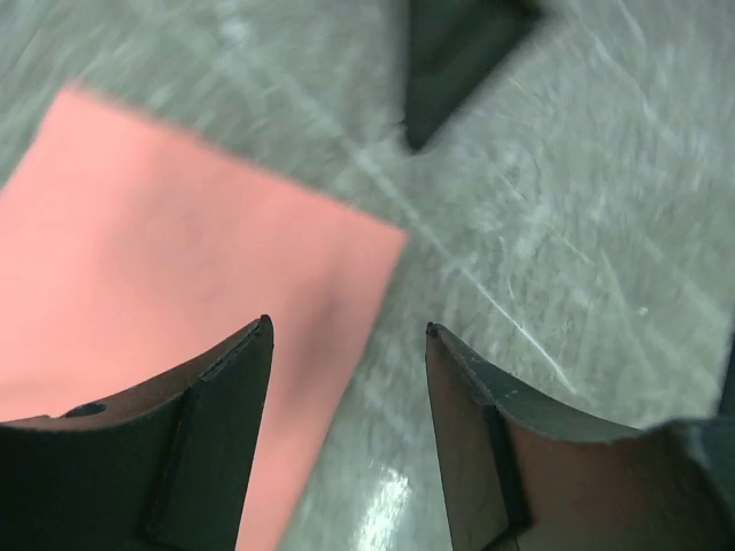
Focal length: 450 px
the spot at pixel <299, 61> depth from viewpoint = 0.33m
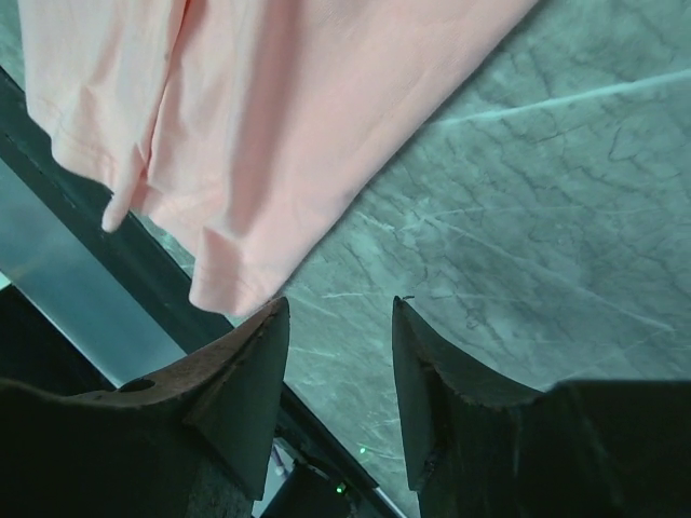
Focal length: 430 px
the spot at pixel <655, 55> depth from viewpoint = 0.10m
